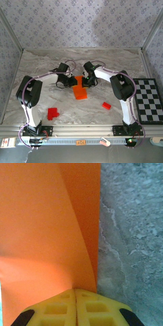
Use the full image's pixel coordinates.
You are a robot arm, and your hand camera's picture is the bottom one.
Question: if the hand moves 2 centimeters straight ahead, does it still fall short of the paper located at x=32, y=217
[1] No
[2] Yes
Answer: [1] No

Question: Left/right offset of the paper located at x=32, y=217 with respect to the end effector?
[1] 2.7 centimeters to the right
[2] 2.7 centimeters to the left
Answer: [2] 2.7 centimeters to the left

